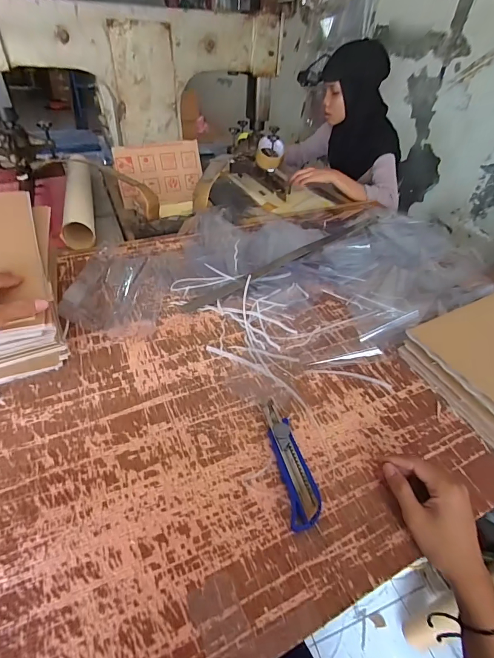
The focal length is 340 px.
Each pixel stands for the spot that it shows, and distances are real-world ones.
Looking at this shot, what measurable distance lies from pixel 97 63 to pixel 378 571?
3.651ft

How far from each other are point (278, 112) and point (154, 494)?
2.38 meters

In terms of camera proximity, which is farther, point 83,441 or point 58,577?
point 83,441

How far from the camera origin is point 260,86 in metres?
1.00

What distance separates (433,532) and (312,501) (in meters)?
0.12

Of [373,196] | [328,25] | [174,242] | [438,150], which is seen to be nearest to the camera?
[174,242]

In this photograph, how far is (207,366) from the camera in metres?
0.54

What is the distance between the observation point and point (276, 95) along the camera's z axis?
210.7 cm

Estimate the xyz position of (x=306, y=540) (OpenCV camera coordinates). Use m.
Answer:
(0.065, 0.231, 0.376)

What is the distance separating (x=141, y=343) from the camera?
567 mm

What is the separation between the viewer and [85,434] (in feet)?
1.45

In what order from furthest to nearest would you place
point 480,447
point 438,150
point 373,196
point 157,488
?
1. point 438,150
2. point 373,196
3. point 480,447
4. point 157,488

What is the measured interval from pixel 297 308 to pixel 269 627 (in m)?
0.46

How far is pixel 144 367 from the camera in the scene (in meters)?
0.53

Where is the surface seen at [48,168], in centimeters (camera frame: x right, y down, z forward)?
(-52.4, -42.5, 91.0)

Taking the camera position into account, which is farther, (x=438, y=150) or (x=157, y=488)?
(x=438, y=150)

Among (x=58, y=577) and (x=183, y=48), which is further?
(x=183, y=48)

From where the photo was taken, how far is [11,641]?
299 mm

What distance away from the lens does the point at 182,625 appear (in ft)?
1.04

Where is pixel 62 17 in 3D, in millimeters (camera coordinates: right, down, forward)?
(-404, -680, 752)

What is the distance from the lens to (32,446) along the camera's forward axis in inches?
16.79

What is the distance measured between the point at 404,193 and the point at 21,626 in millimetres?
1659

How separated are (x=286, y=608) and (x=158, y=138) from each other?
105.9cm
